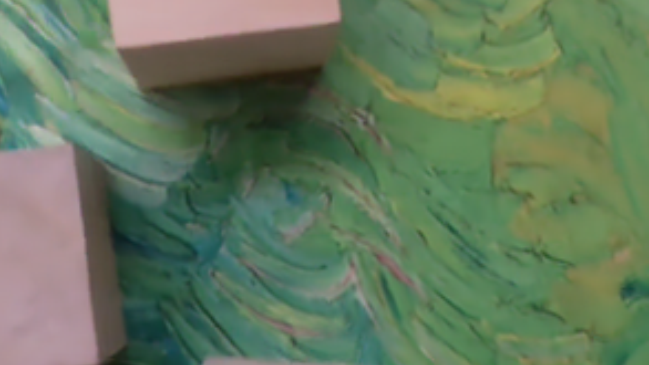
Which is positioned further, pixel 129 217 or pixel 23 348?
pixel 129 217

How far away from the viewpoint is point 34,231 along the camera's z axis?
25.5cm

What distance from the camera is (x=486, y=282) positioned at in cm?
32.4

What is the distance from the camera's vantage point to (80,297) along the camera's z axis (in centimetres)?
25.5

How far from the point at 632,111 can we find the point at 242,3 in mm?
142

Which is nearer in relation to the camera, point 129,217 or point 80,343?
point 80,343

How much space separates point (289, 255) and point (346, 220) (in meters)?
0.022

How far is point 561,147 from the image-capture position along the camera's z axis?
1.087ft

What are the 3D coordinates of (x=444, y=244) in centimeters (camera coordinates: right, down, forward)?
(3.9, 2.0, 32.4)

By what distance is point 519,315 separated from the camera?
32.5 centimetres

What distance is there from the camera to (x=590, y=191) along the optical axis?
331mm

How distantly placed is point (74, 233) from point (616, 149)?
179 millimetres

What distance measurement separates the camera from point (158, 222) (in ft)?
1.042

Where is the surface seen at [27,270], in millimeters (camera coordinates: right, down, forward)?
(-76, 23, 254)

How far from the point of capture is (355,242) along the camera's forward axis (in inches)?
12.70

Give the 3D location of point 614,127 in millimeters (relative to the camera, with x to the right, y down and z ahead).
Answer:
(95, -18, 333)

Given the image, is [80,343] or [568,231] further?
[568,231]

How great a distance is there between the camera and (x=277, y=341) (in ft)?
1.041

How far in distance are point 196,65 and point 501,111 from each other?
10.3 centimetres

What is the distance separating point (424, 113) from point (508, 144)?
0.029 metres

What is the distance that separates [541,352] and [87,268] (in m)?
0.152
